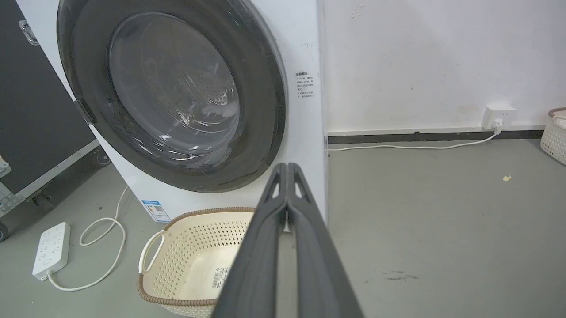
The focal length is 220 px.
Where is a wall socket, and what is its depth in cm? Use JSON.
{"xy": [500, 111], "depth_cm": 80.9}
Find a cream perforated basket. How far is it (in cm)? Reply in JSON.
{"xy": [181, 278], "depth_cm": 59.2}
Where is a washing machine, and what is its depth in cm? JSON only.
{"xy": [189, 73], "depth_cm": 45.7}
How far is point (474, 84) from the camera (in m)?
0.804
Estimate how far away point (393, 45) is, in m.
0.782
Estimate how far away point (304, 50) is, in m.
0.357
